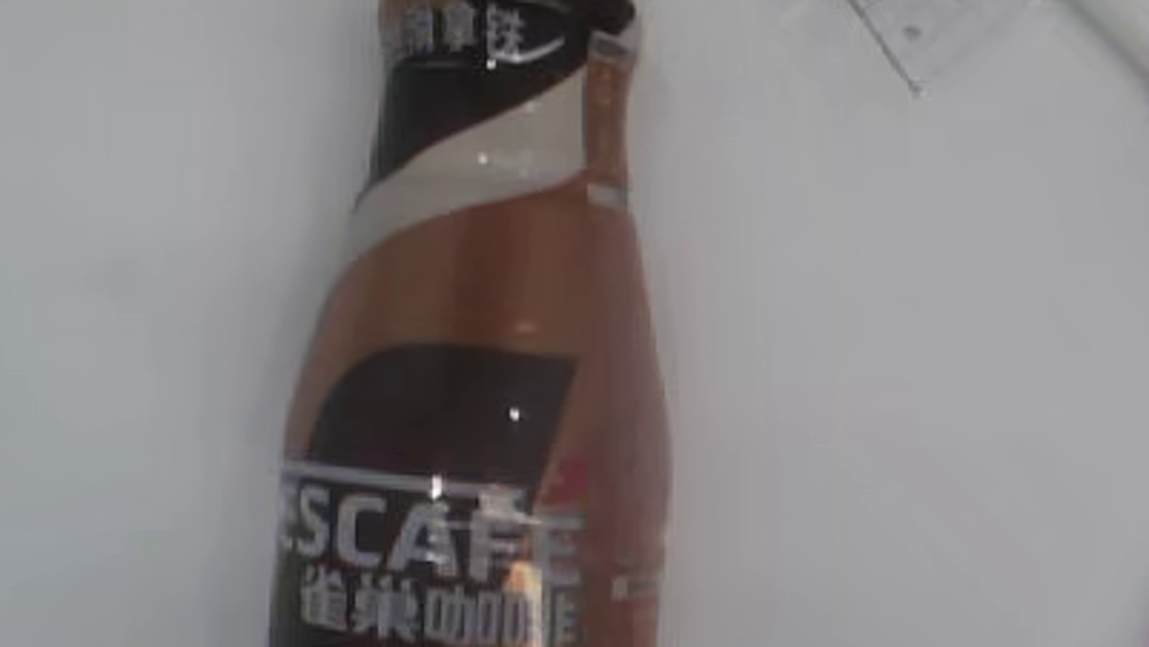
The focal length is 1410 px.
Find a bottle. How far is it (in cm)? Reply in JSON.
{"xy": [474, 488], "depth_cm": 18.3}
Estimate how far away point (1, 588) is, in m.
0.237
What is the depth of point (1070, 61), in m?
0.237
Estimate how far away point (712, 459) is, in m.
0.241
